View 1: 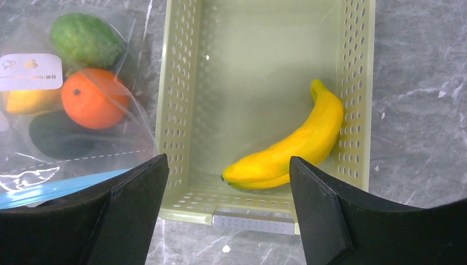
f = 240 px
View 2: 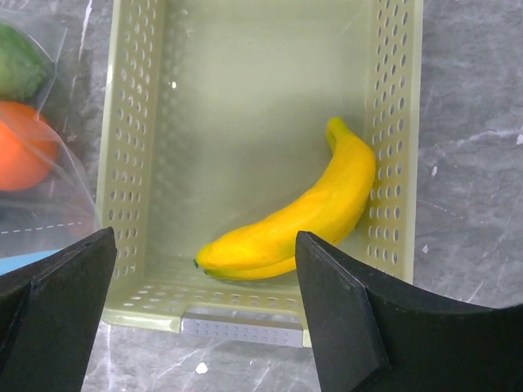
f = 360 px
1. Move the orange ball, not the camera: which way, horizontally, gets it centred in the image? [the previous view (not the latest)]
Right
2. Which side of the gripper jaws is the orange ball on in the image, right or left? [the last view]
Left
